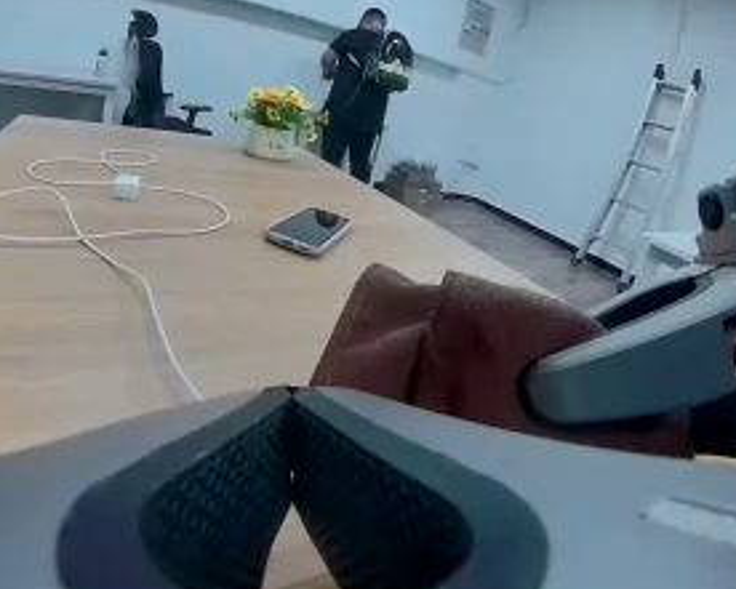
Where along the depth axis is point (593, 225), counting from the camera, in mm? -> Around 3522 millimetres.
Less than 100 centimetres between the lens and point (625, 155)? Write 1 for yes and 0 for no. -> 0
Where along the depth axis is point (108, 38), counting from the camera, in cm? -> Around 207.5 centimetres.
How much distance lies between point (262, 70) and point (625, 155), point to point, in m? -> Around 3.334 metres.
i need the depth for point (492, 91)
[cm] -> Around 419.9 centimetres.
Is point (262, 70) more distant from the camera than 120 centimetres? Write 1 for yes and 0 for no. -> 1
